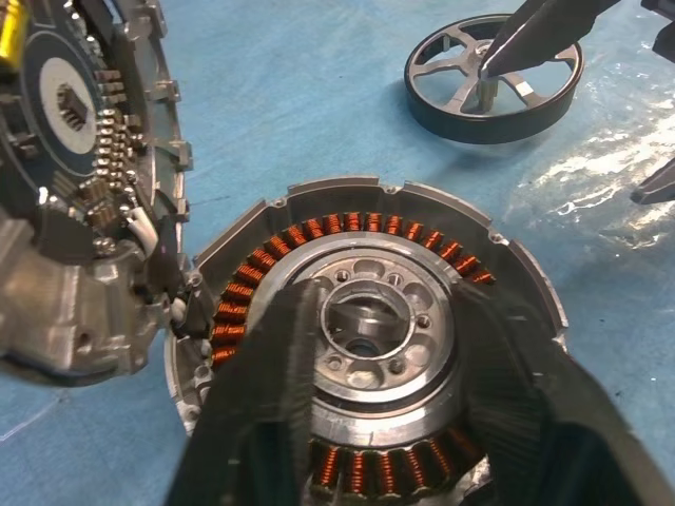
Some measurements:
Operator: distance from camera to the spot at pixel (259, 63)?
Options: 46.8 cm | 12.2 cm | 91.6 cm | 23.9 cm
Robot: 23.9 cm
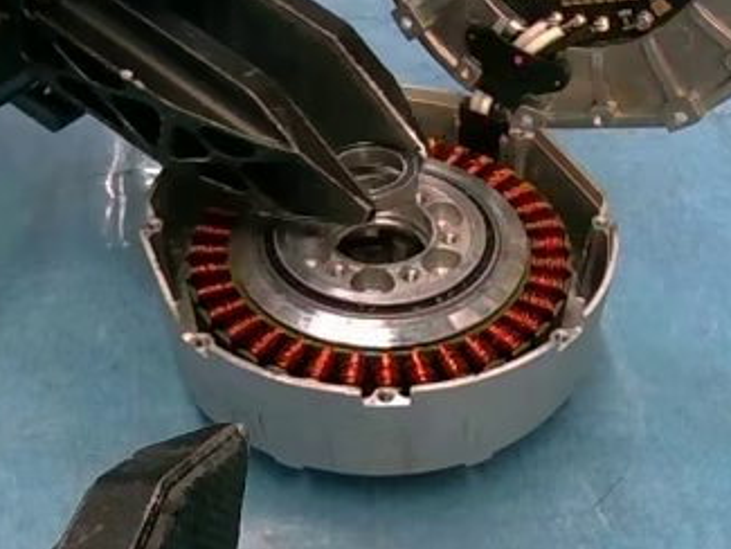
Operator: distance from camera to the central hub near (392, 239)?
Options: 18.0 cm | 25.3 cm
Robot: 18.0 cm
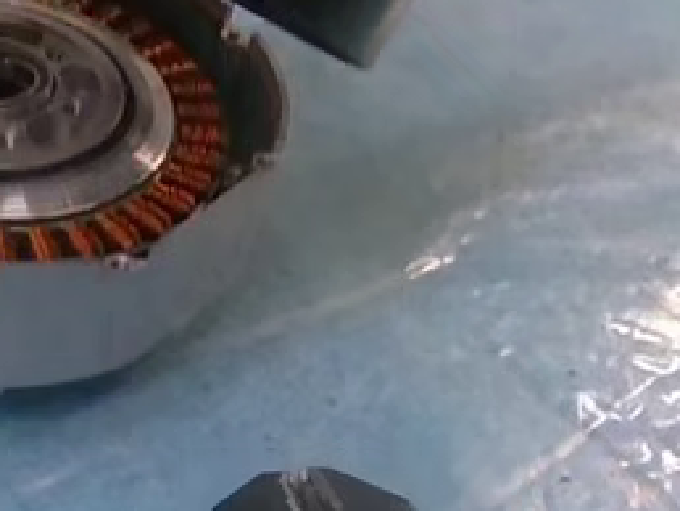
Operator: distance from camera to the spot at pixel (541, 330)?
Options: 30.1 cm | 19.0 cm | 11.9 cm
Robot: 19.0 cm
